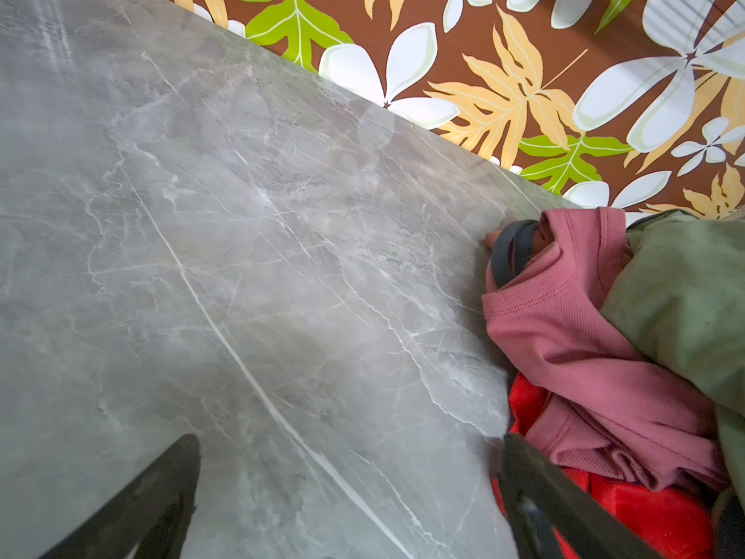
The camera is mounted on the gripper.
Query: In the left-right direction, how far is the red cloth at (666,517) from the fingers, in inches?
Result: Right by 8.2 inches
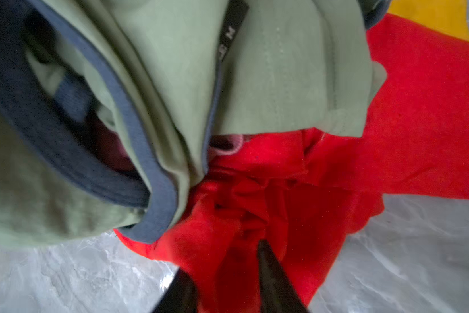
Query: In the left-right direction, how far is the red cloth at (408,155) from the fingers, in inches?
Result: Right by 4.9 inches
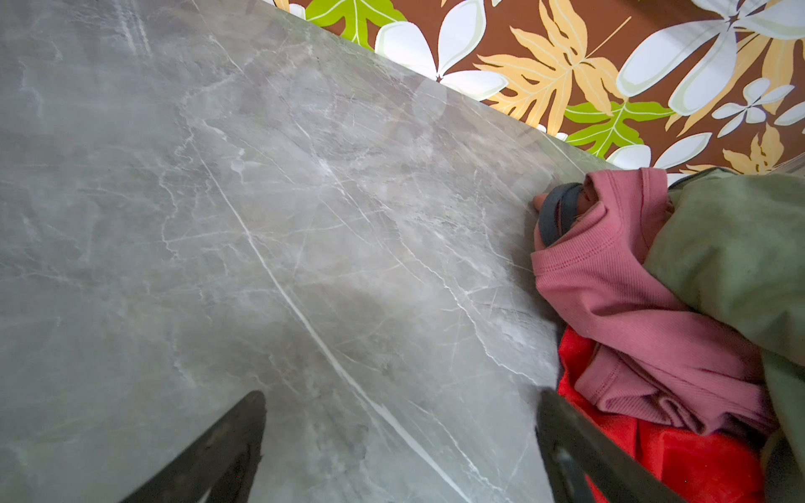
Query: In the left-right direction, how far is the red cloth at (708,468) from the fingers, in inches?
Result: Right by 8.7 inches
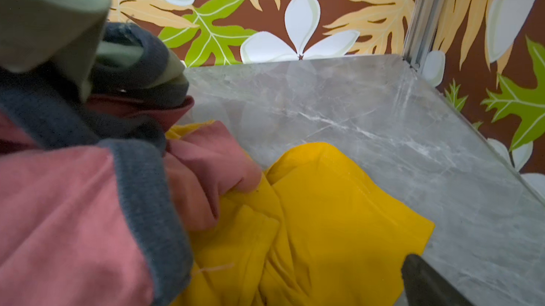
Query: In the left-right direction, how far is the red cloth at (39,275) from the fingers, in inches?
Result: Left by 2.3 inches
